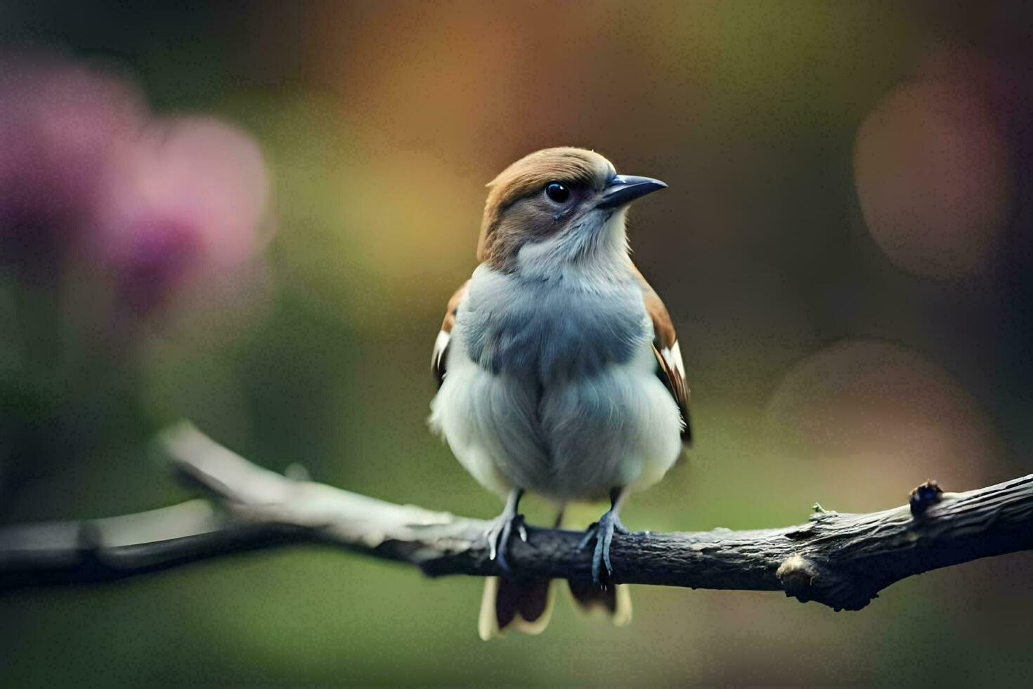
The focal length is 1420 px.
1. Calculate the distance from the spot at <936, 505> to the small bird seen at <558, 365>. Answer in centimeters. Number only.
10.6
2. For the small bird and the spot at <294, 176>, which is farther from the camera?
spot at <294, 176>
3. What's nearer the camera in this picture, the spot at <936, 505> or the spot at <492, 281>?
spot at <936, 505>
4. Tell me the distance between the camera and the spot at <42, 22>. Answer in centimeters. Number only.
37.7
